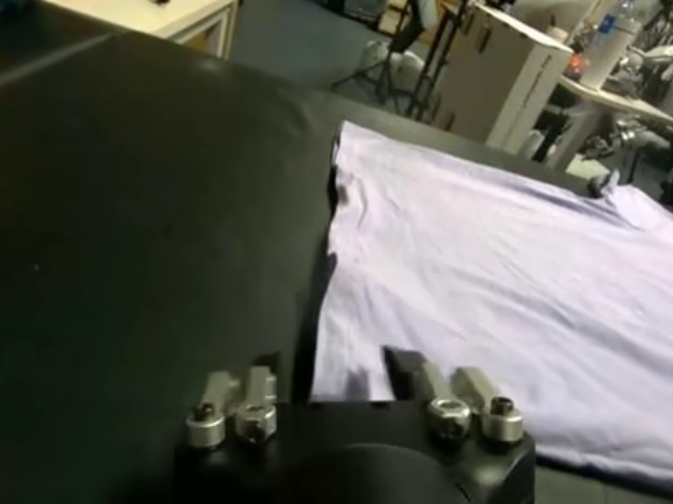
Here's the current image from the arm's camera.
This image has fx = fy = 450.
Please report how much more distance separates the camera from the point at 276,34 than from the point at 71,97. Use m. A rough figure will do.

approx. 3.6 meters

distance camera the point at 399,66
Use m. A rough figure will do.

approx. 3.5 meters

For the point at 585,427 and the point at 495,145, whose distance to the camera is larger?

the point at 495,145

